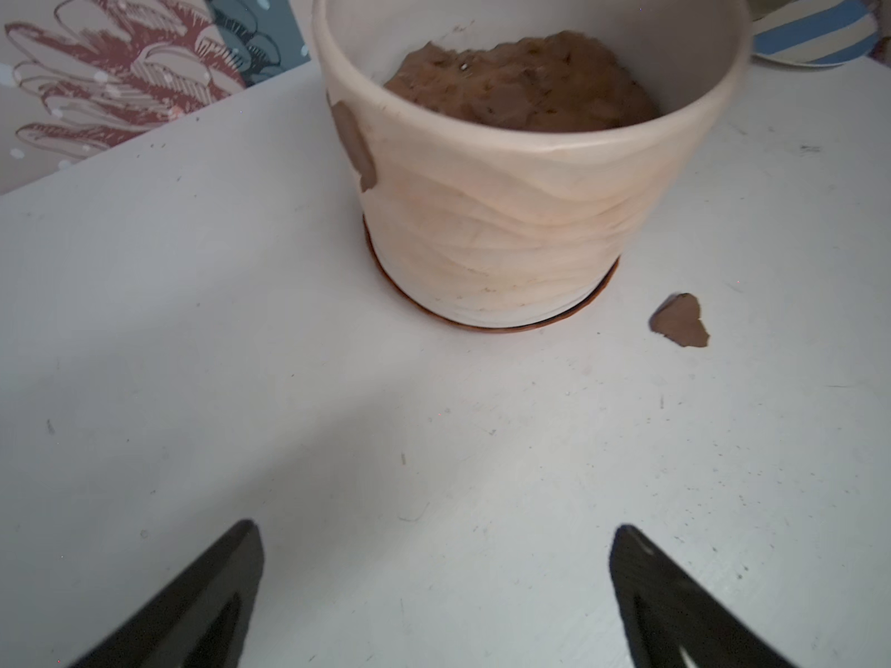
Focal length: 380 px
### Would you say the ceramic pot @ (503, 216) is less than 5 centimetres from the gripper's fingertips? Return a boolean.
false

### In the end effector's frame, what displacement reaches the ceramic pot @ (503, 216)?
right 2.7 centimetres, up 5.5 centimetres and forward 9.9 centimetres

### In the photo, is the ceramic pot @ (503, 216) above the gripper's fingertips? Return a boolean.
true

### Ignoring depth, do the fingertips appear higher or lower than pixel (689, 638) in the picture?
higher

